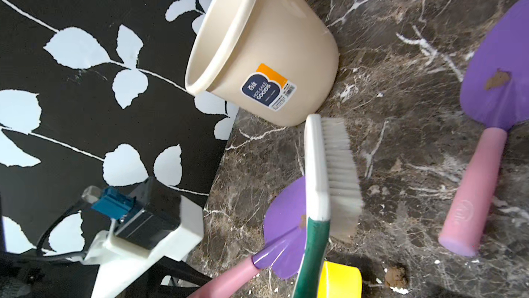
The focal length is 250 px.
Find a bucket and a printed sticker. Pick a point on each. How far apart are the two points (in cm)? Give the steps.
Bucket: pixel (263, 59), depth ~ 32.0 cm
Printed sticker: pixel (268, 87), depth ~ 35.0 cm
Offset in the image plane ~ 2.4 cm
Depth offset = 35.0 - 32.0 = 3.0 cm
Straight-line distance = sqrt(offset in the image plane**2 + depth offset**2) = sqrt(2.4**2 + 3.0**2) = 3.8 cm
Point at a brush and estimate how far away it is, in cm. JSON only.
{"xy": [335, 204], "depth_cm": 12.0}
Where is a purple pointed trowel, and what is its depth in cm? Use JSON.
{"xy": [517, 70], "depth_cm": 21.4}
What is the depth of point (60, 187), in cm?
54.0
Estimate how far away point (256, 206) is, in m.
0.477
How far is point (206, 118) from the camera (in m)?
0.707
